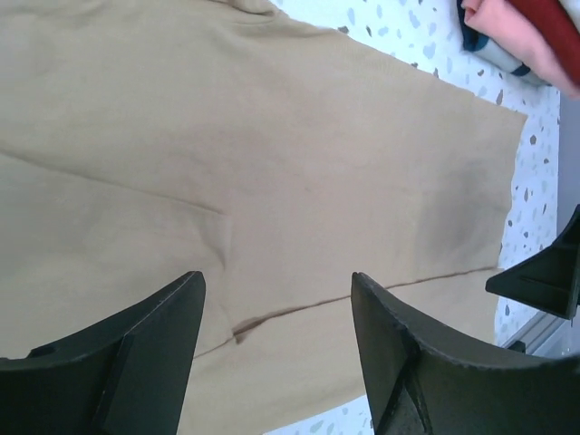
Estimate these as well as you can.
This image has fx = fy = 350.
Depth to the point at (332,36), please. Answer in cm. Digits only. 29.5
Distance between the point at (420,355) and the point at (217,187) please
Answer in cm. Digits only. 21.1
Which of the point at (420,355) and the point at (554,169) is at the front, depth-wise? point at (420,355)
